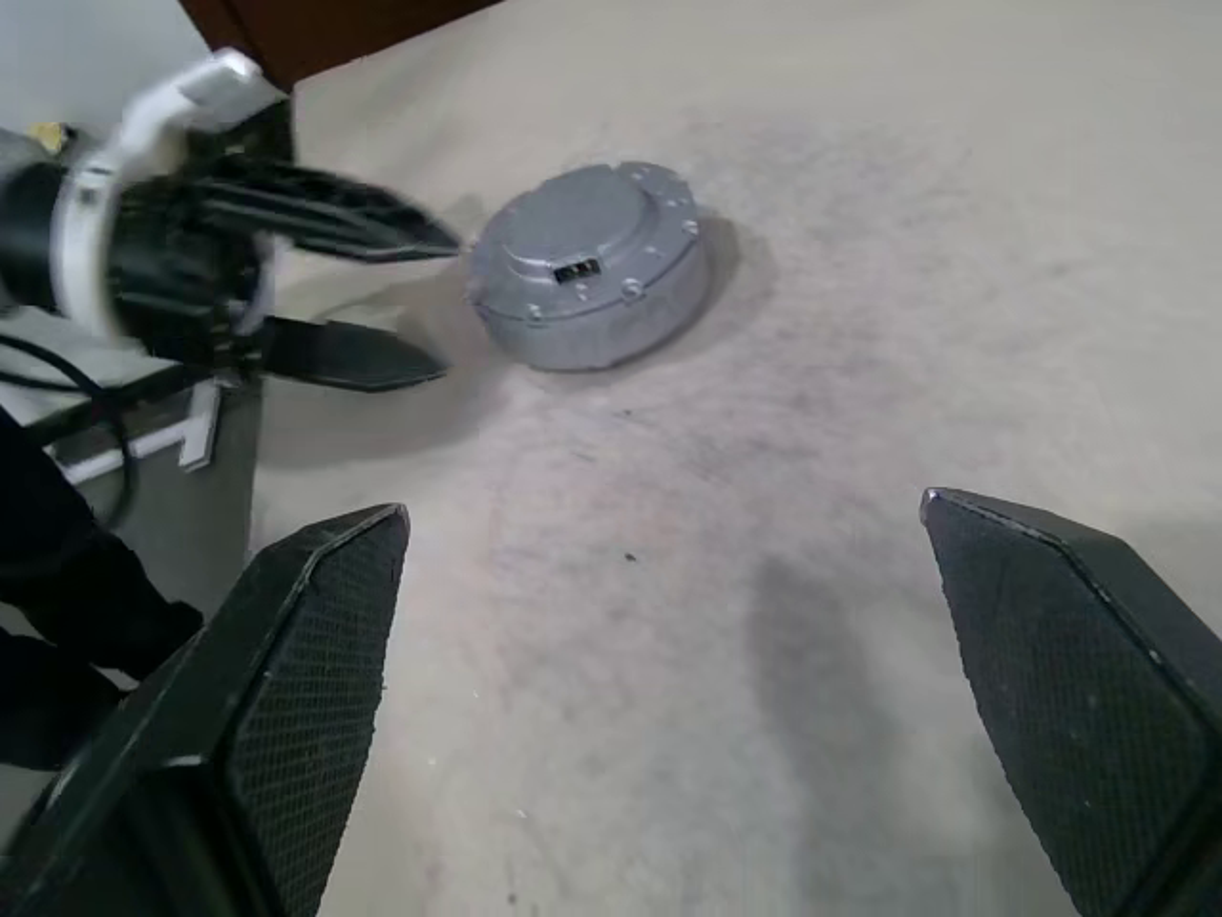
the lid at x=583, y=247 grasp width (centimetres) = 8.5
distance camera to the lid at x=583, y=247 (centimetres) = 25.8
